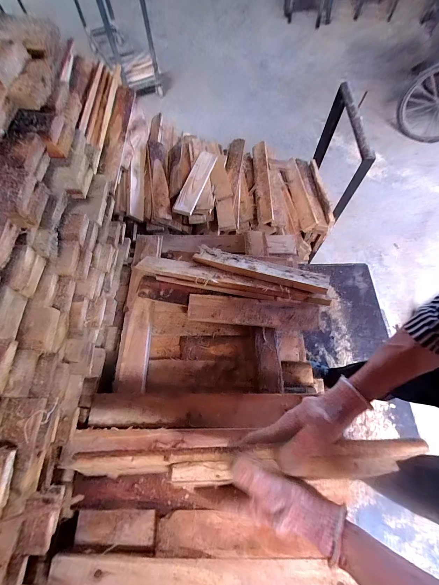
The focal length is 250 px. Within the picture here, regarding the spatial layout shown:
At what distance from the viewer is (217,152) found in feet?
3.42

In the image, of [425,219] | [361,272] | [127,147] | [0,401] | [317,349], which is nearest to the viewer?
[0,401]

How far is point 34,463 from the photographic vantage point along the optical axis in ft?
1.23

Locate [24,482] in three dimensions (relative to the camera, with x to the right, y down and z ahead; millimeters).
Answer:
(-281, 275, 360)

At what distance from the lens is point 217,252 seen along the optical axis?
26.60 inches

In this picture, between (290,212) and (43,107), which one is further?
(290,212)

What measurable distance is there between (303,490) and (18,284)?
0.45 meters

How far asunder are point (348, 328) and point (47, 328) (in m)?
1.10

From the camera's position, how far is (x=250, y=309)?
23.79 inches

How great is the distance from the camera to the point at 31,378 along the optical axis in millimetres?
355

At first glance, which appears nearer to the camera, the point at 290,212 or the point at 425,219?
the point at 290,212

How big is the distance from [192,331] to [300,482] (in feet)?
1.34

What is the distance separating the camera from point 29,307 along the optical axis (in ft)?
1.28

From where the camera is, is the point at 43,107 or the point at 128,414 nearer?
the point at 43,107

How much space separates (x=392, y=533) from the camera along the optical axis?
0.83 metres

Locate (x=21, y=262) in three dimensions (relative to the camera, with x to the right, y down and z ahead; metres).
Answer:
(-0.270, -0.040, 0.340)

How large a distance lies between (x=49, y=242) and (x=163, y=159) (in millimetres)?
794

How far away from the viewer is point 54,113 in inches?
14.26

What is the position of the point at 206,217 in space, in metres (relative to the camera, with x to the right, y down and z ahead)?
(-0.050, -0.288, 0.952)

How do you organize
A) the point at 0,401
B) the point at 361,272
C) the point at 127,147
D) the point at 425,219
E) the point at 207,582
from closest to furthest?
the point at 0,401, the point at 207,582, the point at 127,147, the point at 361,272, the point at 425,219

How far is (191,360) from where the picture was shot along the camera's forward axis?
2.044 feet

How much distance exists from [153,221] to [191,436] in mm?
739

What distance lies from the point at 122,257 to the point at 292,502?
0.63 metres
